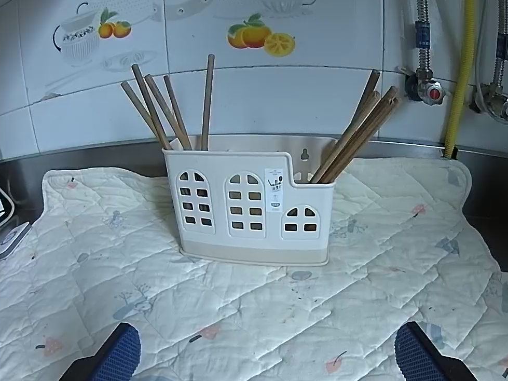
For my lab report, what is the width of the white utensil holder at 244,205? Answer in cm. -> 18.7 cm
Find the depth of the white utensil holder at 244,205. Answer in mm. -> 355 mm
